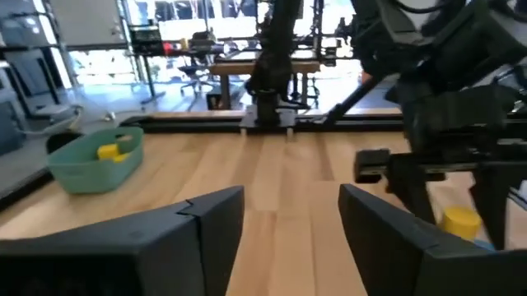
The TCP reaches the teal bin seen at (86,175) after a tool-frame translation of 284 millimeters to the left, 118 millimeters down and 268 millimeters forward.
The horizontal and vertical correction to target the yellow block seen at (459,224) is 165 millimeters to the right and 89 millimeters down.
